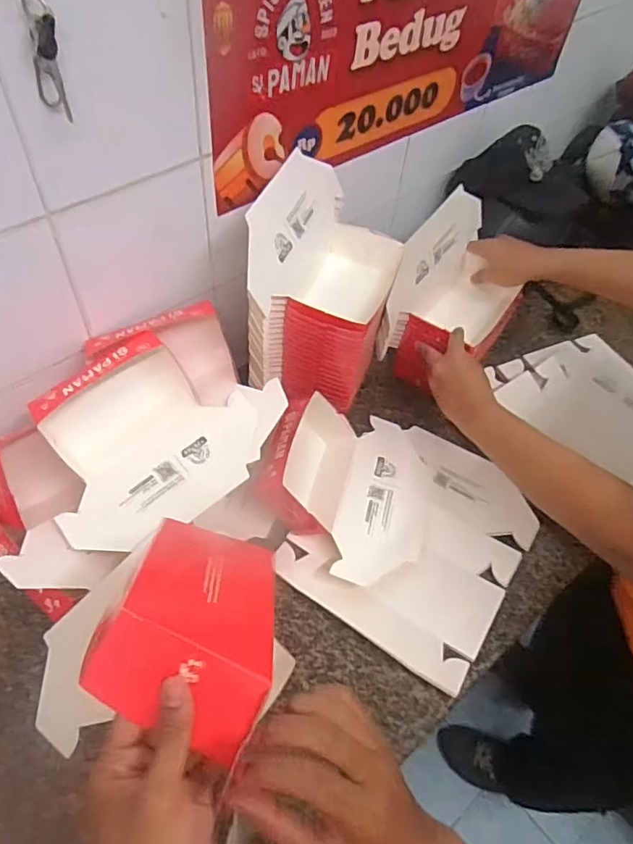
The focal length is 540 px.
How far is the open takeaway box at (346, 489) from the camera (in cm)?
79.1
